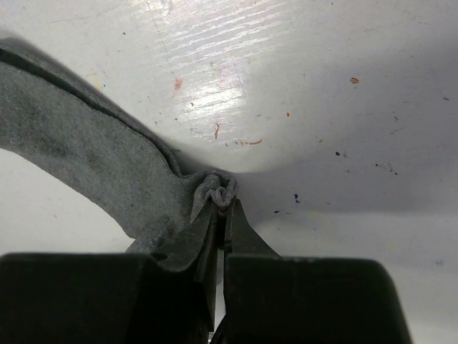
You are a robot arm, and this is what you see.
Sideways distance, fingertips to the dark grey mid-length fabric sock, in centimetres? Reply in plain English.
Looks like 10.0 centimeters to the left.
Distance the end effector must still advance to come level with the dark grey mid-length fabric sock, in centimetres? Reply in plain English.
4.6 centimeters.
